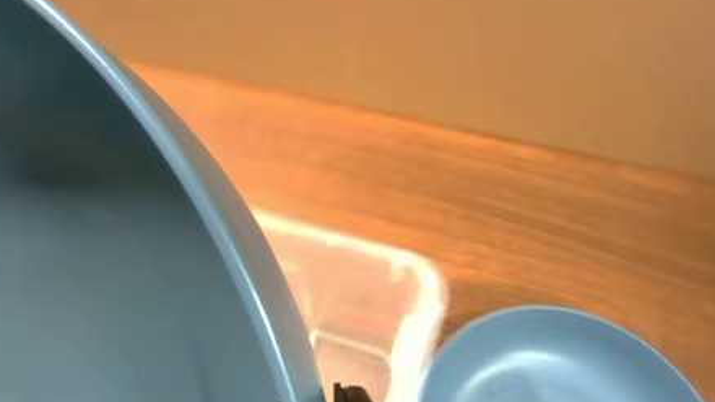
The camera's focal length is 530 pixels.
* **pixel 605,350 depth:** 39cm
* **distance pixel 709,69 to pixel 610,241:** 16cm
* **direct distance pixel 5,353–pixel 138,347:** 4cm
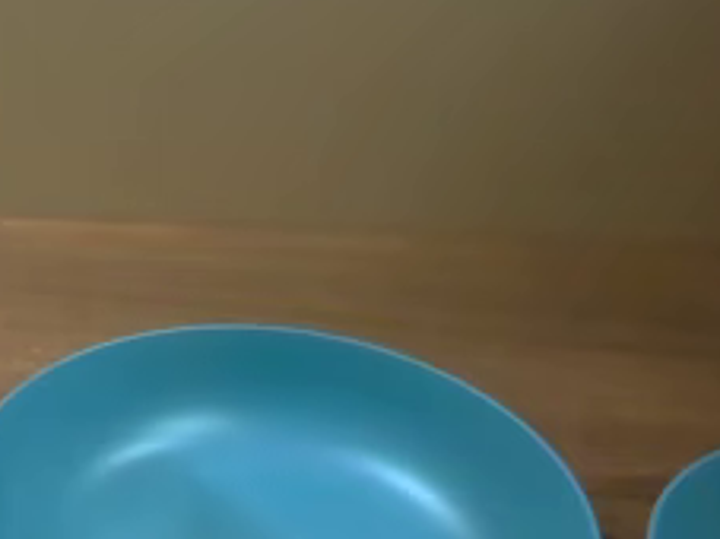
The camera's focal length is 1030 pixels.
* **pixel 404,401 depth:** 41cm
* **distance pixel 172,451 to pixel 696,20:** 39cm
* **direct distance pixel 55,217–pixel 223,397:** 25cm
